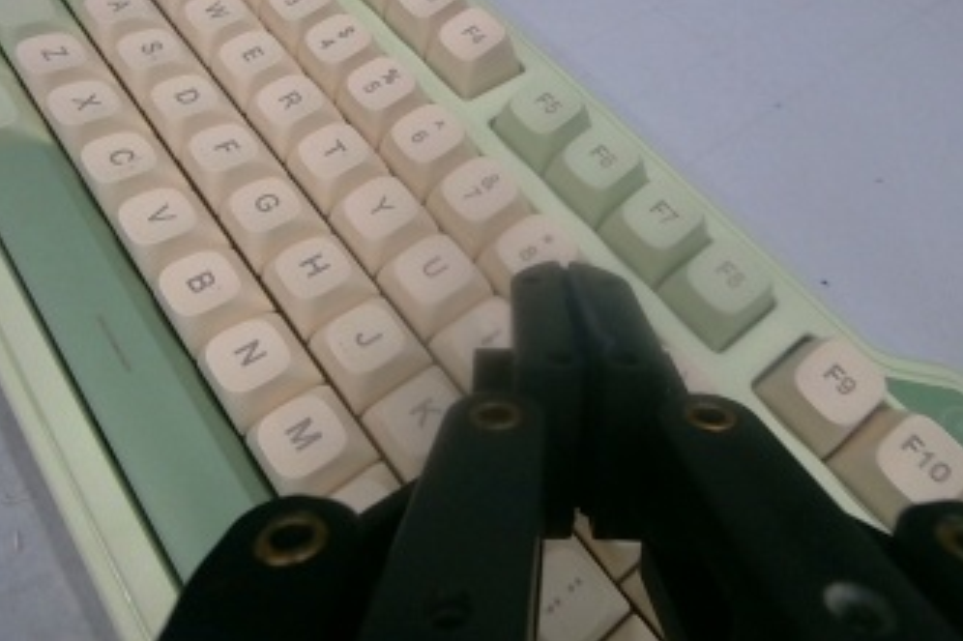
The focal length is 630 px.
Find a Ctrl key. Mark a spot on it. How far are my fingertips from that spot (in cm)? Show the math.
Where the fingertips would meet: at (562, 335), depth ~ 11.2 cm
Ctrl key: at (903, 465), depth ~ 11.1 cm
Ahead = object depth - fingertip depth = 11.1 - 11.2 = -0.1 cm
Right of the fingertips ~ 6.1 cm
Down from the fingertips ~ 2.3 cm
Total distance = sqrt(ahead**2 + right**2 + down**2) = sqrt((-0.1)**2 + 6.1**2 + 2.3**2) = 6.5 cm
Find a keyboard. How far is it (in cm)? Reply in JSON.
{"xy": [250, 152], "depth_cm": 13.8}
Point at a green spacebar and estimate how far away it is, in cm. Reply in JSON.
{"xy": [178, 451], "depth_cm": 10.6}
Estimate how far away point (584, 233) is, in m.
0.139
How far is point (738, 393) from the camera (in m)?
0.124
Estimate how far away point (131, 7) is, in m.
0.157
